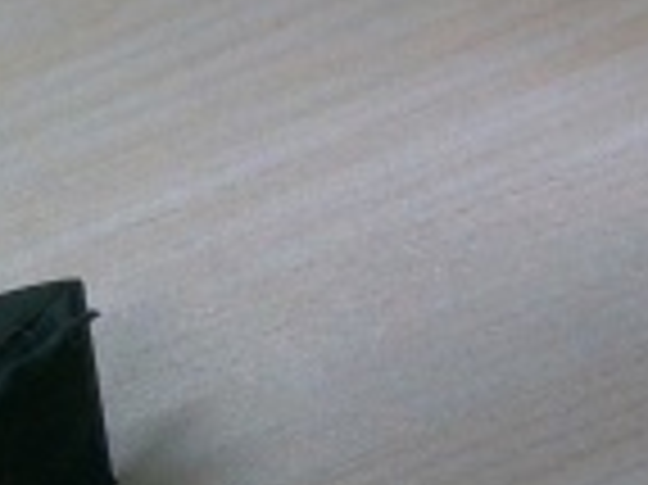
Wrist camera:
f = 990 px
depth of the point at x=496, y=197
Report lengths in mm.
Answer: 110 millimetres.
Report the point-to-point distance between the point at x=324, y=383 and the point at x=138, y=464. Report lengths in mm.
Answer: 20 millimetres.
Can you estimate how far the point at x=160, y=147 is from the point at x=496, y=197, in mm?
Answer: 40 millimetres.
